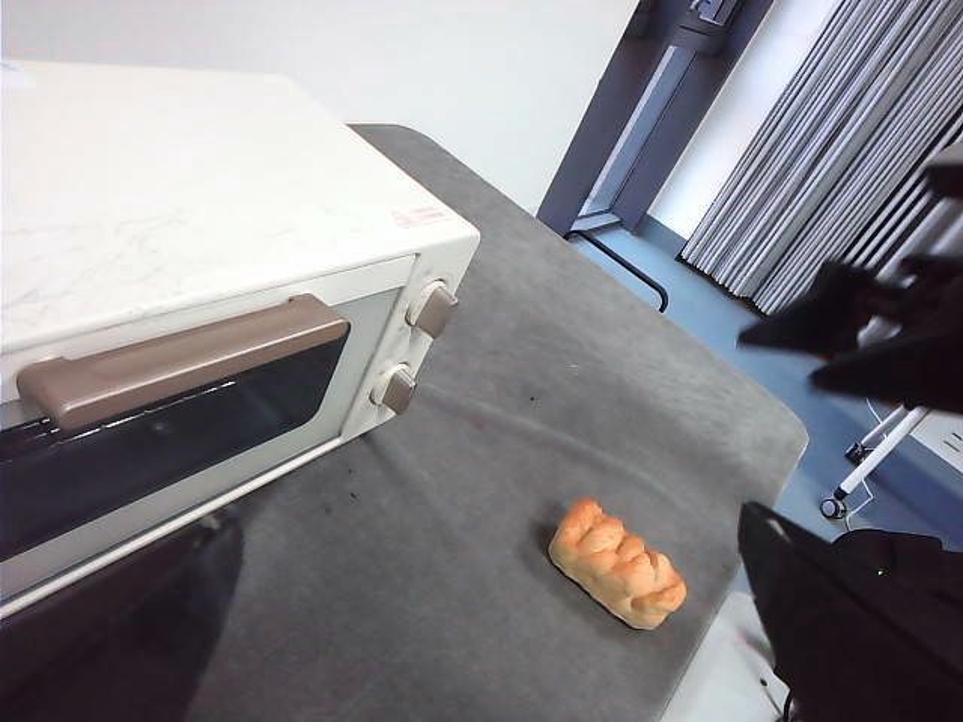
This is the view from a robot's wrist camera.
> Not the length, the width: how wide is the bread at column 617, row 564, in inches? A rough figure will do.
2 inches.
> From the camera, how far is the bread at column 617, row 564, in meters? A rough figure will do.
0.51 meters.
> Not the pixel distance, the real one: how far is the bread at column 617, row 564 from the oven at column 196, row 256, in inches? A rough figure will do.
14 inches.
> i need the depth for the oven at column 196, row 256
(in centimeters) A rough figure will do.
30 centimeters.
